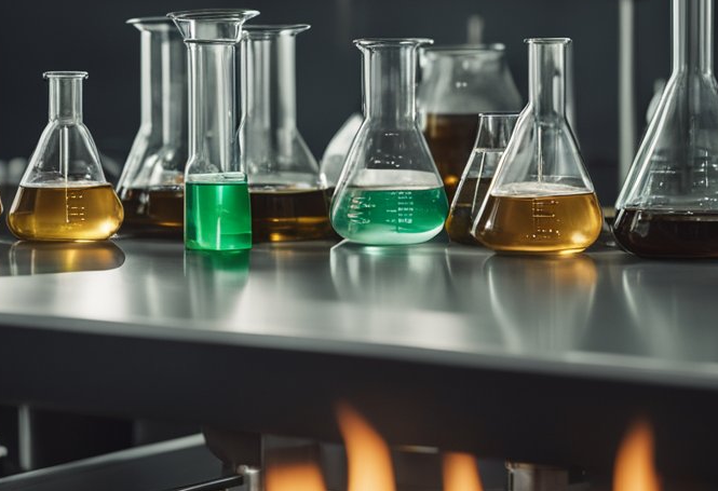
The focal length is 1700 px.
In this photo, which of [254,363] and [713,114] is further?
[713,114]

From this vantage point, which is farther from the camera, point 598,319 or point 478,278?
point 478,278

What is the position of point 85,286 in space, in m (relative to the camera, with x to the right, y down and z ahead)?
(-0.16, 0.02, 1.02)

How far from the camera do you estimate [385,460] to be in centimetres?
91

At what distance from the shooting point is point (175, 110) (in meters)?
1.39

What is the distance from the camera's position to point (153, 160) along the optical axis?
138cm

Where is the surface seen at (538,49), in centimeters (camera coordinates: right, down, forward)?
(12, -13, 115)

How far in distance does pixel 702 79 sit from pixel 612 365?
1.65ft

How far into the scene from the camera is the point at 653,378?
2.34ft

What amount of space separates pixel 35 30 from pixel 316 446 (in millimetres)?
2759

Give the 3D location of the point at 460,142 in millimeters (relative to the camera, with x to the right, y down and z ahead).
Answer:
(84, -85, 1411)

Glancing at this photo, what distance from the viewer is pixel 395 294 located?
0.96 meters

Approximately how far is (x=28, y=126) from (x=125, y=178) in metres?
2.61

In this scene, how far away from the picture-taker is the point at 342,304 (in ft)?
3.02

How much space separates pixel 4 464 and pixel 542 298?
33.9 inches

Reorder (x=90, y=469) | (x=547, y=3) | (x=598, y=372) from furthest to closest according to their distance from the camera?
1. (x=547, y=3)
2. (x=90, y=469)
3. (x=598, y=372)

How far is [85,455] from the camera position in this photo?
1869mm

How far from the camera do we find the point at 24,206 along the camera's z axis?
1.30 metres

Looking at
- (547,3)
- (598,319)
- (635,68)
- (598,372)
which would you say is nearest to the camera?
(598,372)

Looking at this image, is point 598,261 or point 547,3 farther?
point 547,3

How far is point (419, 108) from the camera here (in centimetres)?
139

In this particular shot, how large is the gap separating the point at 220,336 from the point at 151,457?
22.3 inches

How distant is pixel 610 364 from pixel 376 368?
4.5 inches
